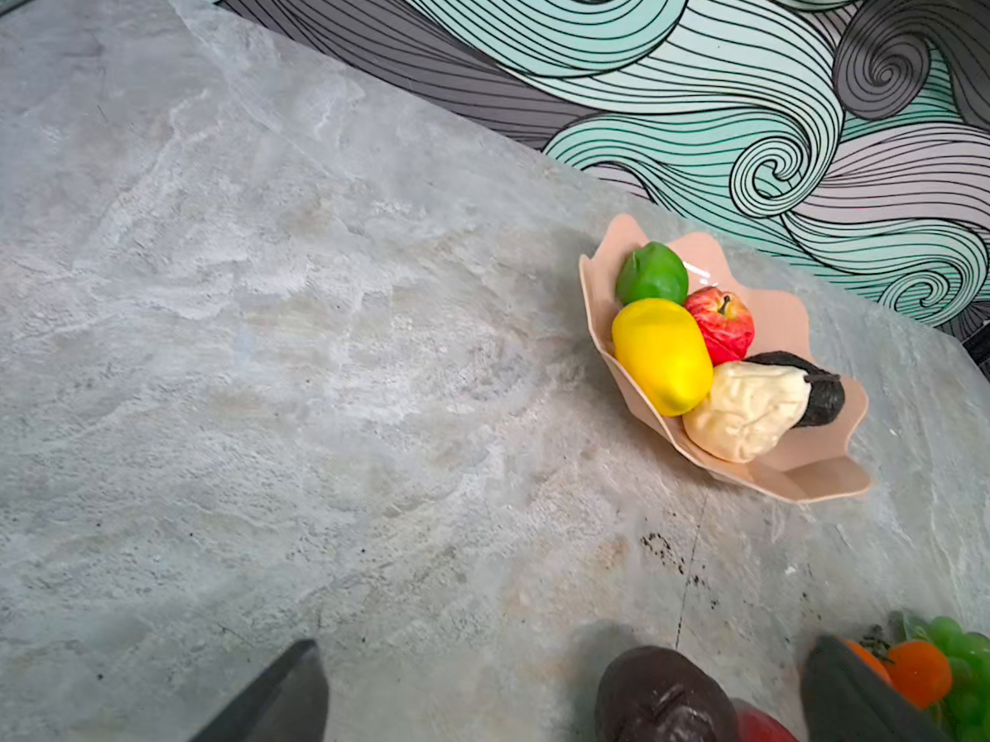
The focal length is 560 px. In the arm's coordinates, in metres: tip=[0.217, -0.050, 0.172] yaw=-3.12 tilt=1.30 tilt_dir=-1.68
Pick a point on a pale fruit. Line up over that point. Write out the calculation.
Pale fruit: pixel (748, 410)
Spot straight below the gripper: below the picture
Error right in the picture ≈ 0.189 m
Error up in the picture ≈ 0.201 m
Picture right, in the arm's axes = (cos(yaw), sin(yaw)) = (cos(-3.12), sin(-3.12)) = (-1.000, -0.022)
Picture up, in the arm's axes = (-sin(yaw), cos(yaw)) = (0.022, -1.000)
Move = error right * picture right + error up * picture up = 0.189 * (-1.000, -0.022) + 0.201 * (0.022, -1.000) = (-0.185, -0.205) m
Target = tip + move = (0.217, -0.050) + (-0.185, -0.205) = (0.032, -0.255) m
Distance to move = sqrt((-0.185)^2 + (-0.205)^2) = 0.276 m
Lined up before the move (within 0.02 m)? 0.276 >= 0.02, so no
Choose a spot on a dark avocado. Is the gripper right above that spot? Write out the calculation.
Dark avocado: pixel (823, 394)
Spot straight below the gripper: below the picture
Error right in the picture ≈ 0.255 m
Error up in the picture ≈ 0.229 m
Picture right, in the arm's axes = (cos(yaw), sin(yaw)) = (cos(-3.12), sin(-3.12)) = (-1.000, -0.022)
Picture up, in the arm's axes = (-sin(yaw), cos(yaw)) = (0.022, -1.000)
Move = error right * picture right + error up * picture up = 0.255 * (-1.000, -0.022) + 0.229 * (0.022, -1.000) = (-0.250, -0.235) m
Target = tip + move = (0.217, -0.050) + (-0.250, -0.235) = (-0.033, -0.285) m
Distance to move = sqrt((-0.250)^2 + (-0.235)^2) = 0.343 m
Lined up (within 0.02 m)? 0.343 >= 0.02, so no
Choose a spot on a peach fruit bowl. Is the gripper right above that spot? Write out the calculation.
Peach fruit bowl: pixel (813, 478)
Spot straight below the gripper: below the picture
Error right in the picture ≈ 0.253 m
Error up in the picture ≈ 0.181 m
Picture right, in the arm's axes = (cos(yaw), sin(yaw)) = (cos(-3.12), sin(-3.12)) = (-1.000, -0.022)
Picture up, in the arm's axes = (-sin(yaw), cos(yaw)) = (0.022, -1.000)
Move = error right * picture right + error up * picture up = 0.253 * (-1.000, -0.022) + 0.181 * (0.022, -1.000) = (-0.249, -0.187) m
Target = tip + move = (0.217, -0.050) + (-0.249, -0.187) = (-0.032, -0.237) m
Distance to move = sqrt((-0.249)^2 + (-0.187)^2) = 0.311 m
Lined up (within 0.02 m)? 0.311 >= 0.02, so no
